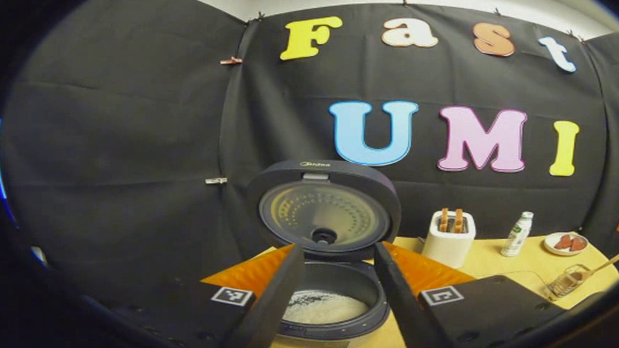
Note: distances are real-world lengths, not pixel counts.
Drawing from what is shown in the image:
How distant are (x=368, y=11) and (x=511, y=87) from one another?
737mm

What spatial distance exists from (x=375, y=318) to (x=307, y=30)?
117.5 centimetres

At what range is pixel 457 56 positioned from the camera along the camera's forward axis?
0.63 meters

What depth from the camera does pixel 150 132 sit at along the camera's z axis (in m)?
0.74

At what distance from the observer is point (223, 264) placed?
112.4 cm

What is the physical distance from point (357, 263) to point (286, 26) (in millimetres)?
1162

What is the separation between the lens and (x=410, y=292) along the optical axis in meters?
0.08

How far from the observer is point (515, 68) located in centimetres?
50.4

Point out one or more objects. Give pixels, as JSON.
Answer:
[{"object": "rice cooker", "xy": [324, 316]}, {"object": "wire chopstick holder", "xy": [568, 281]}, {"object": "wooden spoon", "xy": [606, 264]}]

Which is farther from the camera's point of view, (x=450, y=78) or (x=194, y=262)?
(x=194, y=262)

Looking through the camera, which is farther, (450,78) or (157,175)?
(157,175)

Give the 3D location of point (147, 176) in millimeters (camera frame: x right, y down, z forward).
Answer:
(-667, 28, 759)

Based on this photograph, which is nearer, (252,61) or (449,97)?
(449,97)

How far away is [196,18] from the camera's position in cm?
74.1

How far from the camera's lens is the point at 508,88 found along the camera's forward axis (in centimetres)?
54.6

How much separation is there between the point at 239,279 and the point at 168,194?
3.113 ft

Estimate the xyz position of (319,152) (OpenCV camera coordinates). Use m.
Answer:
(0.037, -0.094, 0.889)

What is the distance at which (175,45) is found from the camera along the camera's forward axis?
2.361 ft
